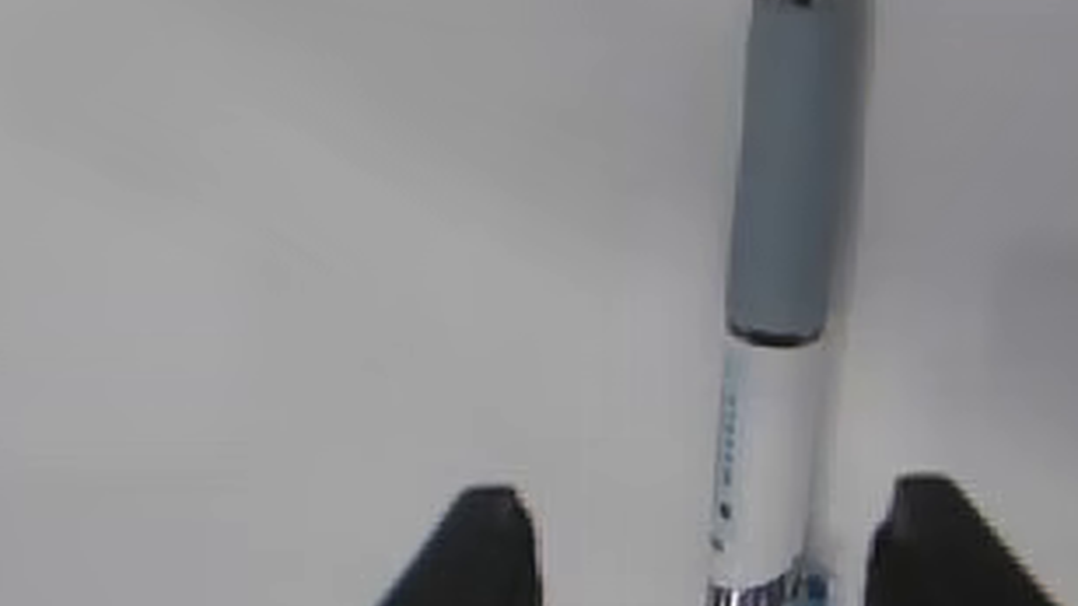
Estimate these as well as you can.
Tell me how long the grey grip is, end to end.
roughly 38 millimetres
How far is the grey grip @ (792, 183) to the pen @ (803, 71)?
roughly 13 millimetres
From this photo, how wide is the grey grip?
roughly 12 millimetres
